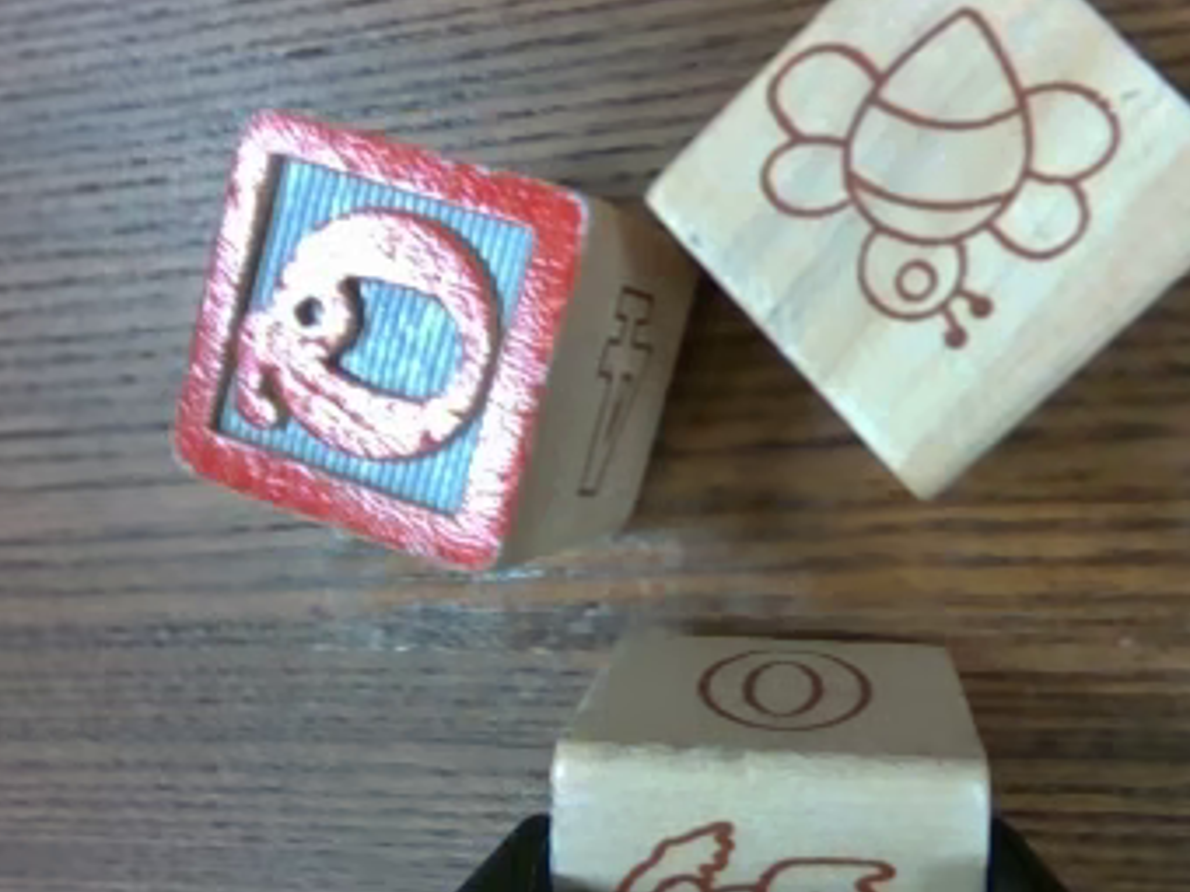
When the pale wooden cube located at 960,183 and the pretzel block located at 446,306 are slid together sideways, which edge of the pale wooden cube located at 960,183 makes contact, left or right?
left

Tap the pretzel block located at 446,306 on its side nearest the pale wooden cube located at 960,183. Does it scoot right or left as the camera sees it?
left

